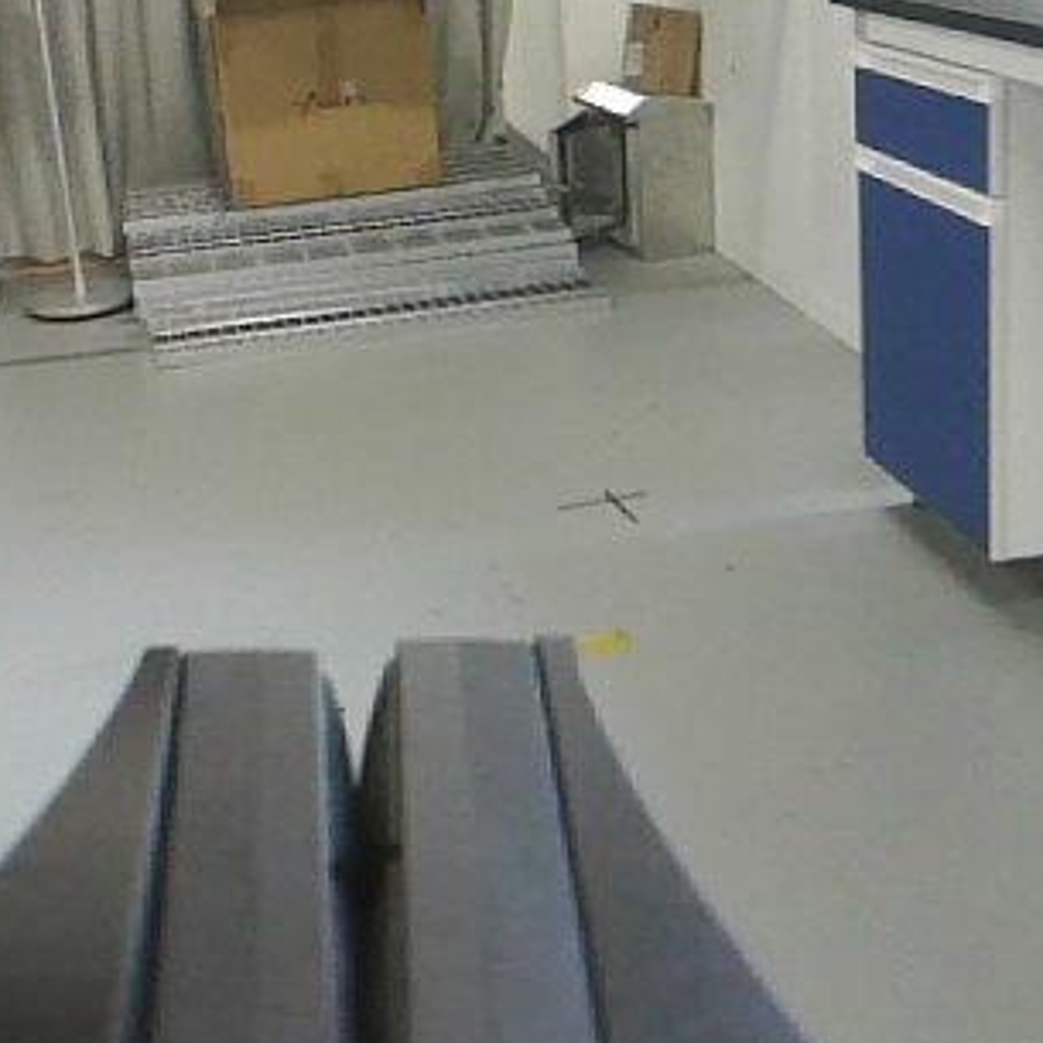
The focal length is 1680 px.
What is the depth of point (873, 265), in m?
2.332
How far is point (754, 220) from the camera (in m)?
3.686
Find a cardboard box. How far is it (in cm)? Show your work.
Location: (319, 46)
Edges: (210, 49), (432, 49)
Apparent size = 432 − 210 = 222 px
Actual size ≈ 50.0 cm
Depth = focal length × actual size / apparent size = 1680 × 50.0 / 222 = 378.4 cm
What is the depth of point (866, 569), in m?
2.289
